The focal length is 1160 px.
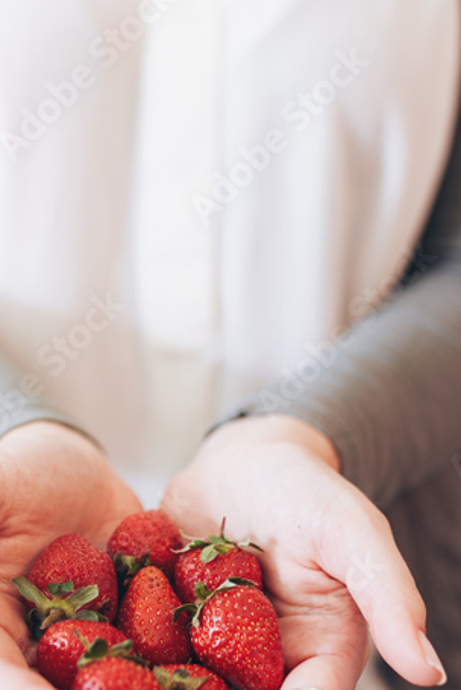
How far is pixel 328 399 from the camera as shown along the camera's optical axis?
15.8 inches

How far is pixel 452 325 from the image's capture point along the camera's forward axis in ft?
1.49

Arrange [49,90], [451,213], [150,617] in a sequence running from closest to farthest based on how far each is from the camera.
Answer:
1. [150,617]
2. [49,90]
3. [451,213]

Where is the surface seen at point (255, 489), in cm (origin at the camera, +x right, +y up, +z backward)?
(1, -4, -35)

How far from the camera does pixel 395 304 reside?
0.46 m

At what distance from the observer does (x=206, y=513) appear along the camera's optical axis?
1.15ft

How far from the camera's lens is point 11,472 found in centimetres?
33

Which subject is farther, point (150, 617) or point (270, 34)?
point (270, 34)

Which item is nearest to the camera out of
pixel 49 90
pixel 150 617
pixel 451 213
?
pixel 150 617

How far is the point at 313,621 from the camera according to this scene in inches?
12.9

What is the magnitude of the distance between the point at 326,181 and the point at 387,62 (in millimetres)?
50

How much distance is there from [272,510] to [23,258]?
0.14 metres

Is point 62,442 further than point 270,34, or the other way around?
point 270,34

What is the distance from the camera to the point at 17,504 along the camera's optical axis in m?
0.32

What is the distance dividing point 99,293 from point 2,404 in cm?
8

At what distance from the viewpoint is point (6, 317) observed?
430 millimetres

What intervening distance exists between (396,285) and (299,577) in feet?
0.59

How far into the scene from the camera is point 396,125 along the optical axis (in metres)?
0.46

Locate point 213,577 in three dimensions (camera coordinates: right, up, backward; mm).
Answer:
(-5, -66, -326)

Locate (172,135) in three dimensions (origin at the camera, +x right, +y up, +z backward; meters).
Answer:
(-0.02, 0.08, -0.43)

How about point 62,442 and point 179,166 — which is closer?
point 62,442

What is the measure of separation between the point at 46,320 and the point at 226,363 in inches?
2.8

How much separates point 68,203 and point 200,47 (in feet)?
0.25
